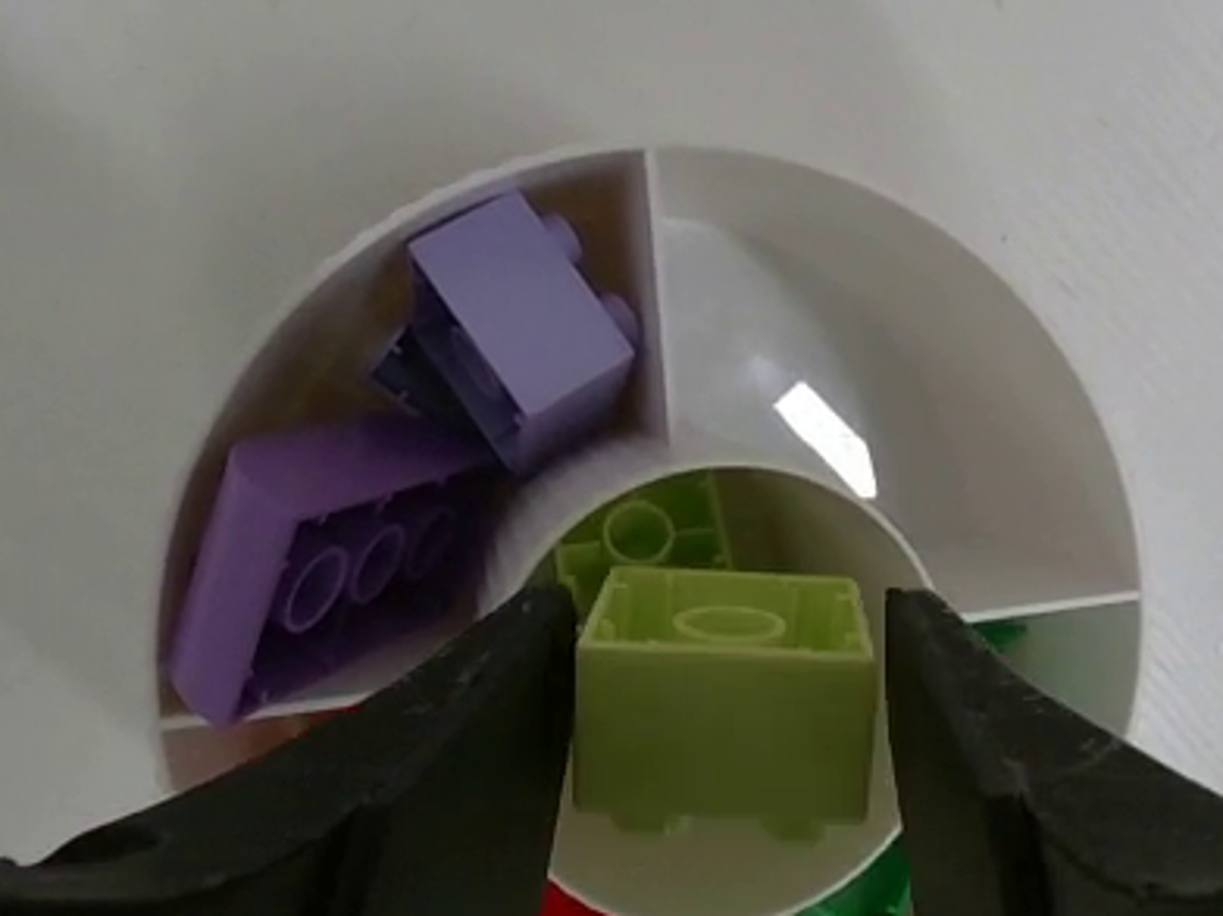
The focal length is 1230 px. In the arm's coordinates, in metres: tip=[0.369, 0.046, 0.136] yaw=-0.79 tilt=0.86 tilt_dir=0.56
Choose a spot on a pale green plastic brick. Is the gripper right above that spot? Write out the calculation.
Pale green plastic brick: pixel (730, 683)
Where the gripper would land: (721, 613)
Error right in the picture ≈ -0.004 m
Error up in the picture ≈ -0.003 m
Picture right, in the arm's axes = (cos(yaw), sin(yaw)) = (cos(-0.79), sin(-0.79)) = (0.704, -0.710)
Picture up, in the arm's axes = (-sin(yaw), cos(yaw)) = (0.710, 0.704)
Move = error right × picture right + error up × picture up = -0.004 × (0.704, -0.710) + (-0.003) × (0.710, 0.704) = (-0.005, 0.001) m
New position = tip + move = (0.369, 0.046) + (-0.005, 0.001) = (0.364, 0.047) m
Distance to move = √((-0.005)² + 0.001²) = 0.005 m
Lined up (within 0.02 m)? 0.005 < 0.02, so yes
